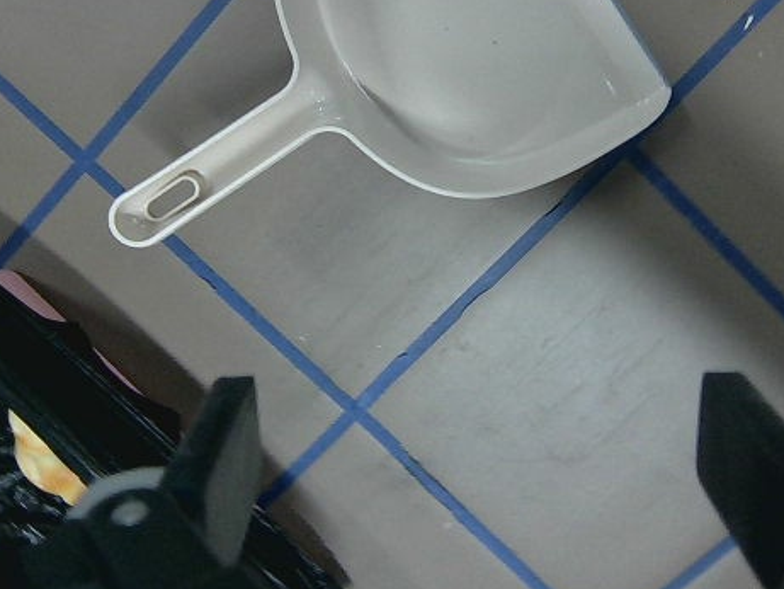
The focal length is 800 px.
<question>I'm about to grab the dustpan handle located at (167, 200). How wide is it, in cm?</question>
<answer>It's about 3 cm across.</answer>
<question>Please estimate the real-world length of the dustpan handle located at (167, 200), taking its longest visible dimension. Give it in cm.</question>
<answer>It's about 13 cm long.</answer>
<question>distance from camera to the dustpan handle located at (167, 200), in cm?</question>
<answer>Approximately 42 cm.</answer>
